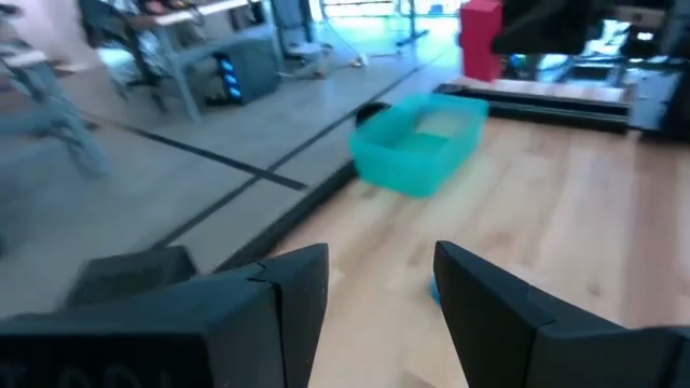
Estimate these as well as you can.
Getting the TCP in line with the red block takes 8.9 centimetres to the right and 8.9 centimetres up.
The fingertips would draw even with the red block after a forward move of 20.1 centimetres.
